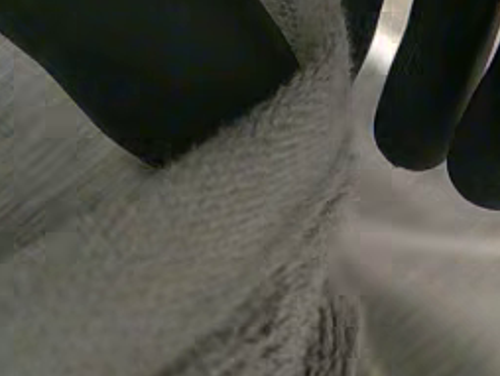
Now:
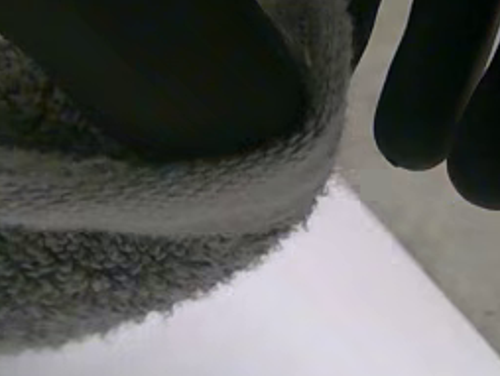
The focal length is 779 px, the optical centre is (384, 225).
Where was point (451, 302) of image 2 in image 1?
out of view
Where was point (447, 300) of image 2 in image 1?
out of view
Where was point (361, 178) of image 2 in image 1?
out of view
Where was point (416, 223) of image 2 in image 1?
out of view
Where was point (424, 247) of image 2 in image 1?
out of view
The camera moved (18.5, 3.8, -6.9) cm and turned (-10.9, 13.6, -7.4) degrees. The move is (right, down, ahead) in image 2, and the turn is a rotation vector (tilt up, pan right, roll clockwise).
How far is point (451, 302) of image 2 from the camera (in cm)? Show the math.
In image 1: out of view, so can't triangulate
Estimated depth: about 65.9 cm
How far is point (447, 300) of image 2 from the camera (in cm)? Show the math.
In image 1: out of view, so can't triangulate
Estimated depth: about 65.2 cm
